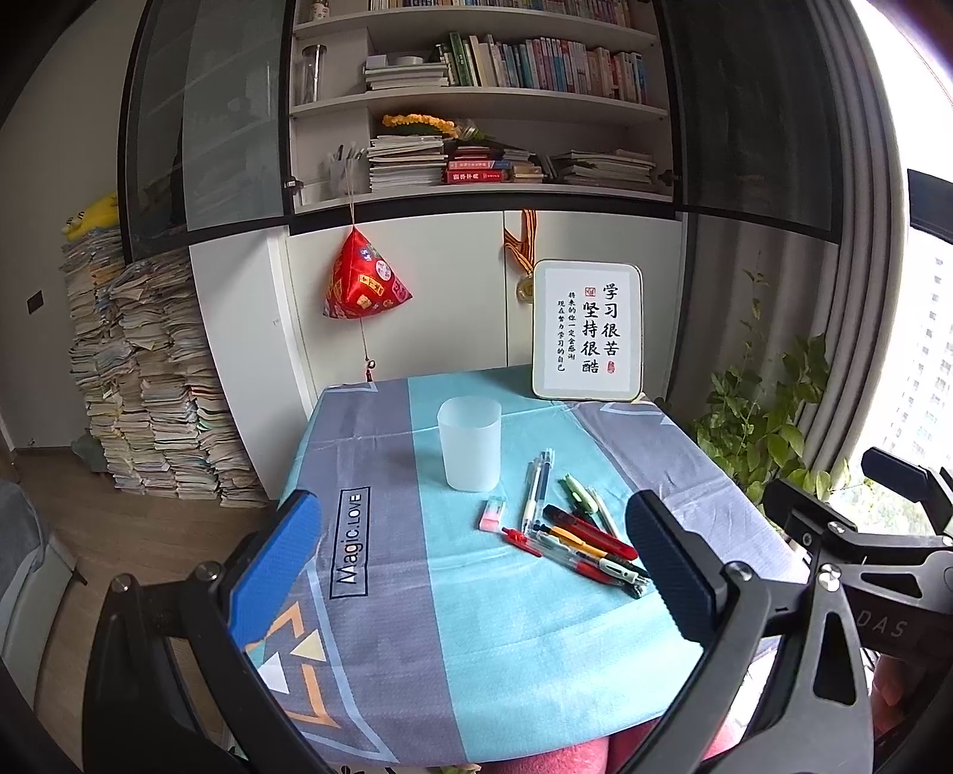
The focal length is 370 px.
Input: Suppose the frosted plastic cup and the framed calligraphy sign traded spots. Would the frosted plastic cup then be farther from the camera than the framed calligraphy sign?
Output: yes
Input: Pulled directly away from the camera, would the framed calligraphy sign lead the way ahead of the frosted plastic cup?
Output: yes
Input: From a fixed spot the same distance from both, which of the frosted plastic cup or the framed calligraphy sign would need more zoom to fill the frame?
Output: the frosted plastic cup
